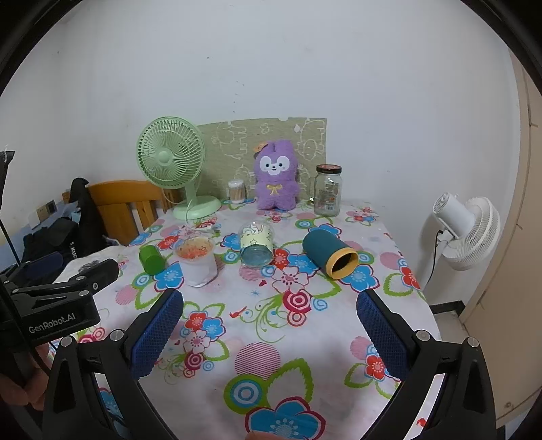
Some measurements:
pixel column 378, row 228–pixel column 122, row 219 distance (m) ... 1.085
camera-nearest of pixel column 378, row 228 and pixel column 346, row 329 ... pixel column 346, row 329
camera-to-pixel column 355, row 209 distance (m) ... 0.633
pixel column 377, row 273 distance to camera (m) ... 0.362
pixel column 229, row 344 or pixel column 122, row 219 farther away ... pixel column 122, row 219
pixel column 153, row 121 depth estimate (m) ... 0.450
